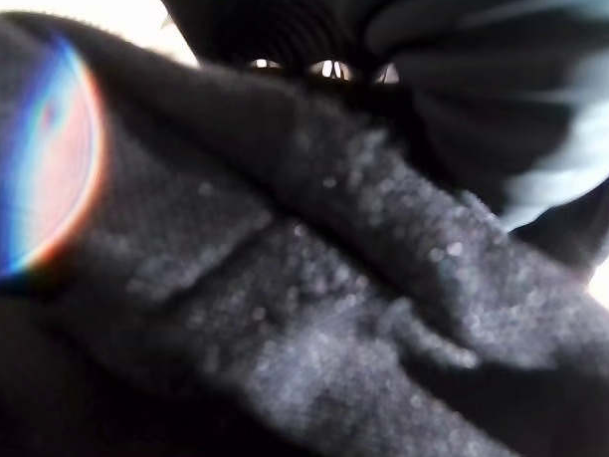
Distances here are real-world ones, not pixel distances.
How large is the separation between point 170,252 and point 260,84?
3.7 centimetres

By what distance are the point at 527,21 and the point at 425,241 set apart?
34 mm

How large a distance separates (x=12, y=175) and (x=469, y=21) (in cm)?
8.7

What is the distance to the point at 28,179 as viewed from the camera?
0.215 ft

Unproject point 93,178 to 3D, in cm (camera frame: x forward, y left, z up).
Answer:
(6.2, 4.1, 0.9)

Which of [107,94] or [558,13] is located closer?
[558,13]

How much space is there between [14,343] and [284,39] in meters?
0.087

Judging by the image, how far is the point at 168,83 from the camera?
63 millimetres

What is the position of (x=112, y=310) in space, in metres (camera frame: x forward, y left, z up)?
(0.059, 0.036, -0.016)

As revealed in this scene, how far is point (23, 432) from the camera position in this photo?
60 mm

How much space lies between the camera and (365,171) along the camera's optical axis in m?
0.057

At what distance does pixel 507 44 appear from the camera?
0.047 meters

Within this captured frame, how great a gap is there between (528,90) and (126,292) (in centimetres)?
7.7

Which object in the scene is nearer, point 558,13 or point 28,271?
point 558,13

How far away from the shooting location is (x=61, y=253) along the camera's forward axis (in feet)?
0.202

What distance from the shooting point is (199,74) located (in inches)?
2.52

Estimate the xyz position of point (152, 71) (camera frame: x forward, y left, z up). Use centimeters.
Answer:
(6.4, 3.0, 3.1)

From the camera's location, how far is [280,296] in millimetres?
57

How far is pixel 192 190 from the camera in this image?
61 mm

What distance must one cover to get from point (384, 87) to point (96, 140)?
0.062 metres
